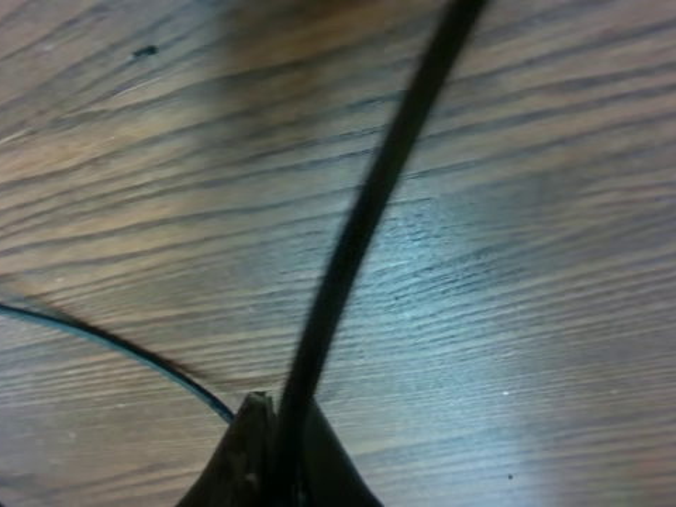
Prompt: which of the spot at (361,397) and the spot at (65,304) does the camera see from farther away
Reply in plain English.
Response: The spot at (361,397), I'd say.

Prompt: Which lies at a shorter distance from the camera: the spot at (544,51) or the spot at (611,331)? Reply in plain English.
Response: the spot at (544,51)

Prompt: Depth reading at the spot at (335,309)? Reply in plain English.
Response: Its depth is about 15.3 cm.

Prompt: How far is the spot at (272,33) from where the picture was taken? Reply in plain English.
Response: Close to 10.2 cm.

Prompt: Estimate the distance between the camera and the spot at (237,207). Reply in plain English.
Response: Somewhere near 13.0 cm.

